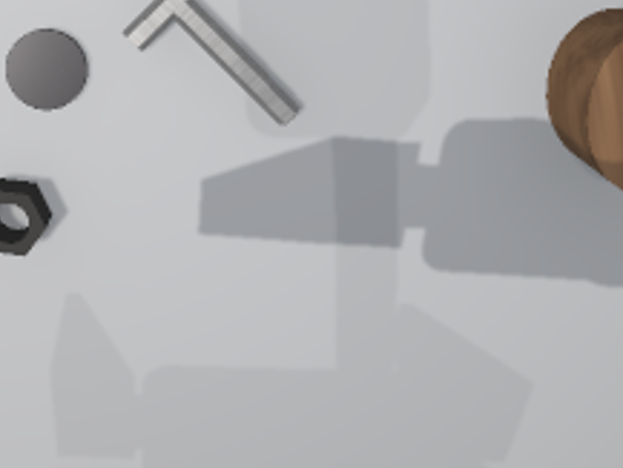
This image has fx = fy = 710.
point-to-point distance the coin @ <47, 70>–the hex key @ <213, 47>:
45 mm
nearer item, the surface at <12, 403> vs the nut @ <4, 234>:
The nut @ <4, 234>
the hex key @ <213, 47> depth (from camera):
177 mm
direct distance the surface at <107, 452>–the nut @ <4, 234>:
92 mm
